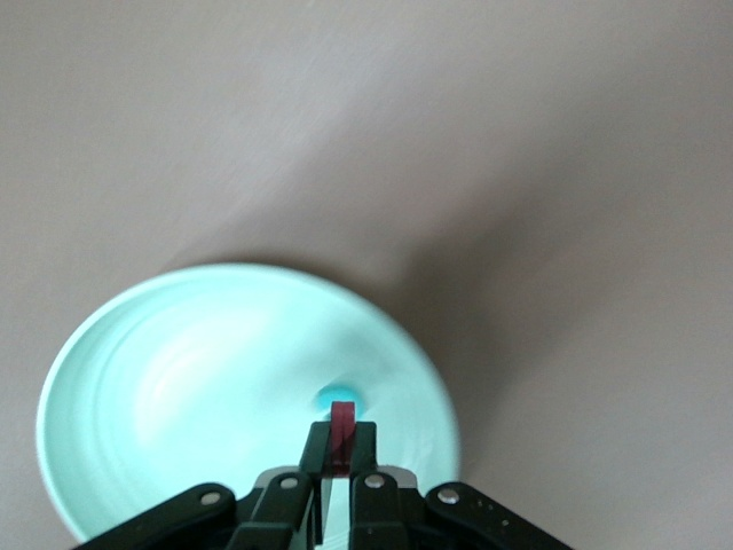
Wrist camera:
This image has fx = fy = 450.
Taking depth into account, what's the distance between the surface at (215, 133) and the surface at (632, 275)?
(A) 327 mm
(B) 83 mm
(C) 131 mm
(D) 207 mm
D
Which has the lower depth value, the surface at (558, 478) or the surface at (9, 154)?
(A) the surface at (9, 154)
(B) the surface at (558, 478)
A
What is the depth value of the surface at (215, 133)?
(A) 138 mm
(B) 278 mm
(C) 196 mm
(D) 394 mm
C
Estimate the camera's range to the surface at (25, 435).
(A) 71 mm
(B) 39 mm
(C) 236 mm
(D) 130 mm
C
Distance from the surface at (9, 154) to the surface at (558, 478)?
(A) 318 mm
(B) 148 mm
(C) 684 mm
A
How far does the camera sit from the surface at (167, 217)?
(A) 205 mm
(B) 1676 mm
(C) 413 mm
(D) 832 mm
A
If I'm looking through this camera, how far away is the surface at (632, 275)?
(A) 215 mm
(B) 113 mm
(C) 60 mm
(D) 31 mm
A
